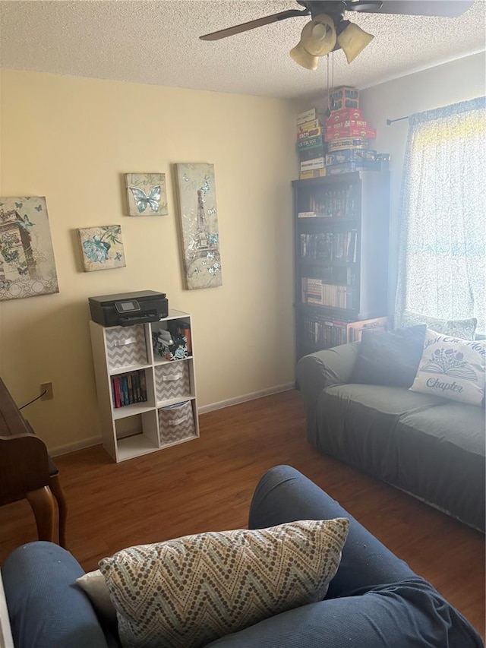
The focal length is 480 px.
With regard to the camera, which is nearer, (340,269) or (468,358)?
(468,358)

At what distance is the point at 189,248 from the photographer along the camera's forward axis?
353 centimetres

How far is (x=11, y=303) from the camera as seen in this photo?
2939 millimetres

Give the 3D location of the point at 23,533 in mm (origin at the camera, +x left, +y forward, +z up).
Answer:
(1122, 2434, -1074)

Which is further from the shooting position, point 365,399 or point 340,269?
point 340,269

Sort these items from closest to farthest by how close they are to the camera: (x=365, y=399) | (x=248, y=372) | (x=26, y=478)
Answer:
1. (x=26, y=478)
2. (x=365, y=399)
3. (x=248, y=372)

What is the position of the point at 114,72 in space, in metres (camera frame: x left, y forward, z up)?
(0.79, 2.92, 1.55)

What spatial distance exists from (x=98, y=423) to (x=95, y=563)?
4.24 ft

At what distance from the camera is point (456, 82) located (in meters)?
3.00

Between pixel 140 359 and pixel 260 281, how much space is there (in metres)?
1.31

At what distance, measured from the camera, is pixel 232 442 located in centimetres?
333

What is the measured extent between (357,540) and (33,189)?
269 cm

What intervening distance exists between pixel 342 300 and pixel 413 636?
289cm

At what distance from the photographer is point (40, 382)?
3113 mm

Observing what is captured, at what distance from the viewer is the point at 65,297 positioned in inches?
123

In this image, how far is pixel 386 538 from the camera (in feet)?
7.43

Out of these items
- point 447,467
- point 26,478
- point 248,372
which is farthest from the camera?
point 248,372

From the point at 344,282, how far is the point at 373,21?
5.96ft

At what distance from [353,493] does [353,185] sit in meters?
2.14

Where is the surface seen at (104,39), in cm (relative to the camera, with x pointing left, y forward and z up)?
(69, 237, 142)

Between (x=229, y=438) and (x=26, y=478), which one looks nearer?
(x=26, y=478)

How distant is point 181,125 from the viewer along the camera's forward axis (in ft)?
11.1

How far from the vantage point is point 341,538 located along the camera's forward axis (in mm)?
1040
